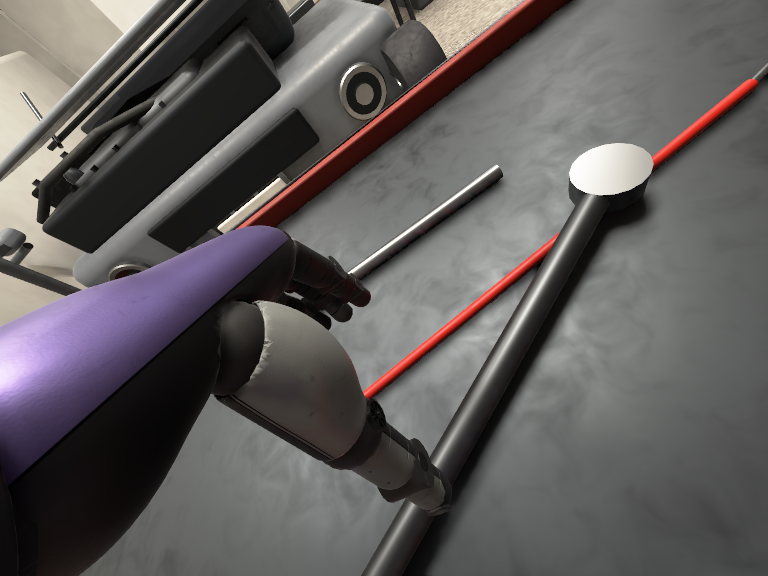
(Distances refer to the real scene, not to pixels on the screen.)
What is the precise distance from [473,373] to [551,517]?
0.16m

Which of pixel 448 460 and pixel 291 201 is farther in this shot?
pixel 291 201

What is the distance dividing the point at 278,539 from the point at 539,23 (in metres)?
1.18

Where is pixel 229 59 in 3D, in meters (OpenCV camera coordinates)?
(-0.889, -1.315, 1.719)

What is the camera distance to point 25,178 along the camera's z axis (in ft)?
9.27

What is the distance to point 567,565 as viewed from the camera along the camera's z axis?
0.912 feet

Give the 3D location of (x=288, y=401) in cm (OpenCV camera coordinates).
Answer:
(-4.0, 4.7, 12.4)

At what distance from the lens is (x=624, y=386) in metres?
0.32

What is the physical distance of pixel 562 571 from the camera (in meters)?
0.28

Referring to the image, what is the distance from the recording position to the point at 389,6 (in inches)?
174.31

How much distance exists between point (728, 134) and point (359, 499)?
2.257ft

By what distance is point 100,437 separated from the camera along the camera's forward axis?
0.07 m

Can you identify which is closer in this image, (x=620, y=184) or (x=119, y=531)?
(x=119, y=531)

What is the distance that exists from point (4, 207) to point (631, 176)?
13.694 feet

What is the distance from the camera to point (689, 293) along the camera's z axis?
0.33 meters

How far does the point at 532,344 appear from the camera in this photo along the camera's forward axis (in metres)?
0.39

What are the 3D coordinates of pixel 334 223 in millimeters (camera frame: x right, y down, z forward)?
(-124, -161, 747)

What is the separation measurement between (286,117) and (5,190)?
279.9 centimetres

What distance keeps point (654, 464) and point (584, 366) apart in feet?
0.34

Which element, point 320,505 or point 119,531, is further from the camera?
point 320,505

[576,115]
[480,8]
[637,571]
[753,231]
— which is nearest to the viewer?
[637,571]

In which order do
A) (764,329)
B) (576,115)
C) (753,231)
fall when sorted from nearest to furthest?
1. (764,329)
2. (753,231)
3. (576,115)

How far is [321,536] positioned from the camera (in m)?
0.40
